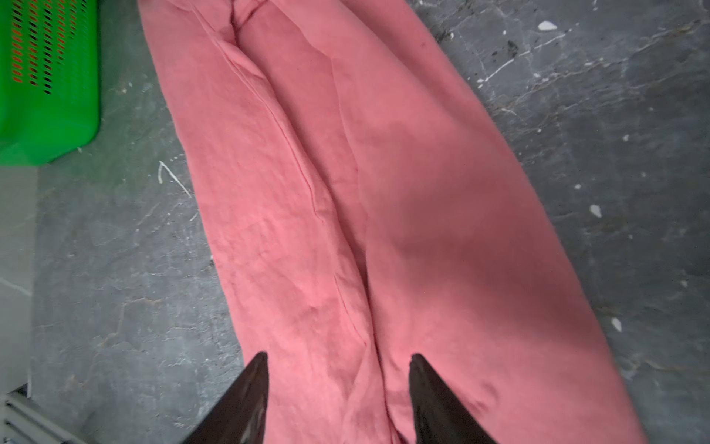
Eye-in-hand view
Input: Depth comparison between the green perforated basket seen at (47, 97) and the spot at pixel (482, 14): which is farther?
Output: the green perforated basket seen at (47, 97)
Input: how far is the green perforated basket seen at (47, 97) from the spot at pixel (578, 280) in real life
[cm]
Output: 52.9 cm
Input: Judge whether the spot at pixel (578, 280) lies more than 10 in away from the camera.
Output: nope
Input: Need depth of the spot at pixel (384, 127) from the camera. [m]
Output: 0.172 m
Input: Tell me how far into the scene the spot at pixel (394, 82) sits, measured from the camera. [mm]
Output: 168 mm
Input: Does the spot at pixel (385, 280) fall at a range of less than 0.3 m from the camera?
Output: yep
